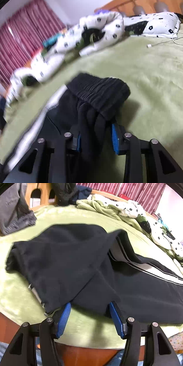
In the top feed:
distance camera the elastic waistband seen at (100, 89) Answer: 12.0 cm.
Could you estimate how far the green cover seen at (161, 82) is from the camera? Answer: 12.7 cm.
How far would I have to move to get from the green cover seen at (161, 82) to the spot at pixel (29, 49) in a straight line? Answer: 257.8 cm.
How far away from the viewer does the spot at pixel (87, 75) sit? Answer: 15.0 cm.
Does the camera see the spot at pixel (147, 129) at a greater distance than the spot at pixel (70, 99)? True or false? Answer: False.
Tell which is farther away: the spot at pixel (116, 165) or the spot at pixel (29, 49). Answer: The spot at pixel (29, 49).
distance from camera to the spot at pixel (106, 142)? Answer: 10.5 cm.
